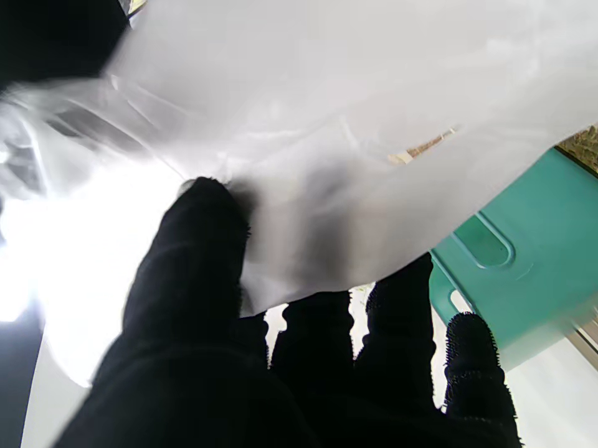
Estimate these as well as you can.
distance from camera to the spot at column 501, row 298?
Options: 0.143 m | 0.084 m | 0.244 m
0.244 m
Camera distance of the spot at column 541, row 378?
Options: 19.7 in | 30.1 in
19.7 in
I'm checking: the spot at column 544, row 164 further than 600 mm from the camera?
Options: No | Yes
No
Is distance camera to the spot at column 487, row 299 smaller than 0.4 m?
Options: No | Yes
Yes
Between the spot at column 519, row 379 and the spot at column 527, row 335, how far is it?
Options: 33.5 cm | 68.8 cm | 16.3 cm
33.5 cm
